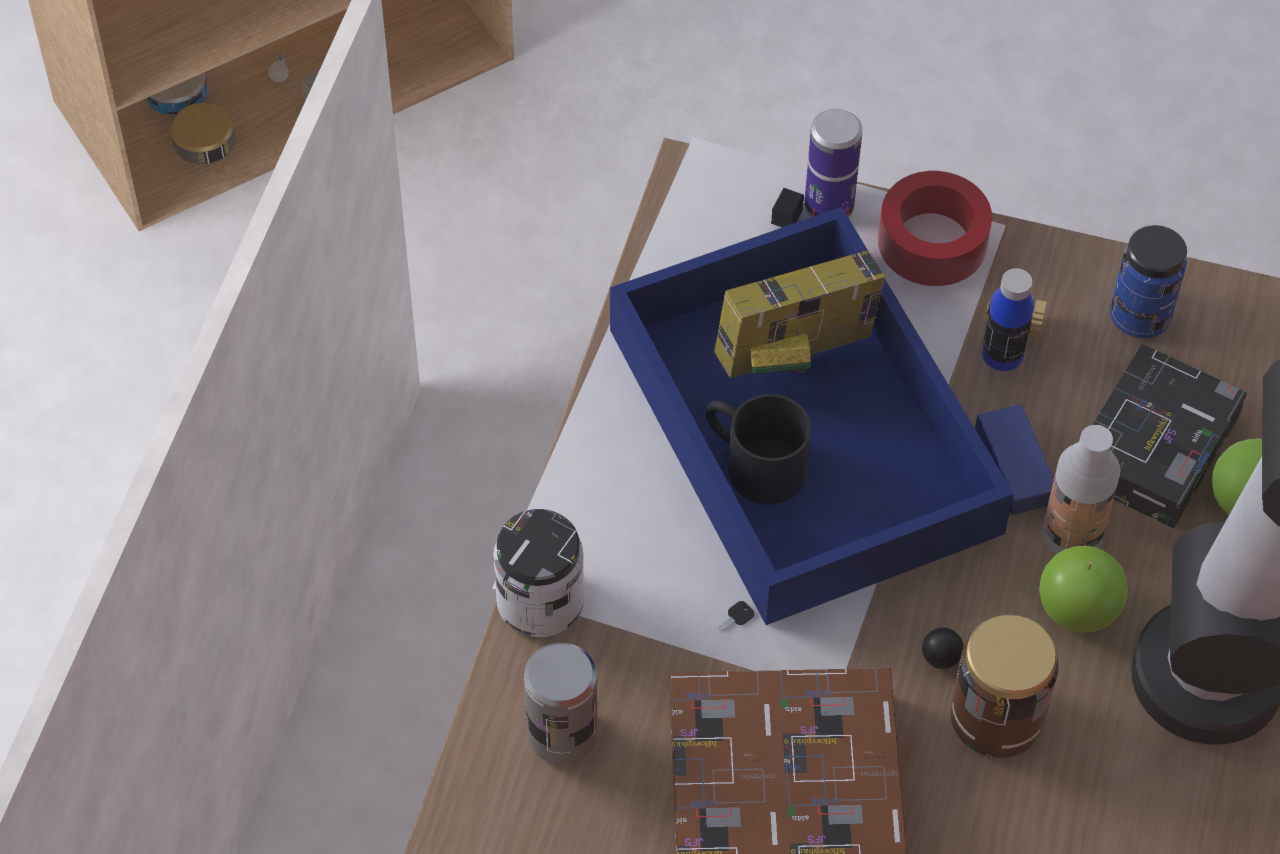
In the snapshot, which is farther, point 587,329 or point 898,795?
point 587,329

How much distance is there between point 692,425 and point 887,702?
1.128ft

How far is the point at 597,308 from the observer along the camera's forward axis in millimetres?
3753

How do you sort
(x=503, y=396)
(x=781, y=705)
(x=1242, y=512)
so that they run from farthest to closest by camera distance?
(x=503, y=396) → (x=781, y=705) → (x=1242, y=512)

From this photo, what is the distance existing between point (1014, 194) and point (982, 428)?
3.457 feet

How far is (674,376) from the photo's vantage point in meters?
2.927

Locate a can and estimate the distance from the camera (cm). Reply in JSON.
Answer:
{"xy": [561, 703], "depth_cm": 258.8}

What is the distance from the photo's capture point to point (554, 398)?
12.056ft

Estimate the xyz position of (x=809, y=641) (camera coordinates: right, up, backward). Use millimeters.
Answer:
(163, -206, -2762)

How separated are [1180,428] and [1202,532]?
24.6cm

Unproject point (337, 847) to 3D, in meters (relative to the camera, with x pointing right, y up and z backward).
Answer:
(-0.350, -0.487, -3.326)

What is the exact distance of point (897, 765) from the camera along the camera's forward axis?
2629mm

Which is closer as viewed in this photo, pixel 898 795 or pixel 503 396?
pixel 898 795

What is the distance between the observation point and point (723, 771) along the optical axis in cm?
262.5

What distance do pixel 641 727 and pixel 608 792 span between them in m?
0.075

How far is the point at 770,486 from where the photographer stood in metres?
2.816

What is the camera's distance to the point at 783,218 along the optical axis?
3.022 meters

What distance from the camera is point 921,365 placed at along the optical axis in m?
2.855
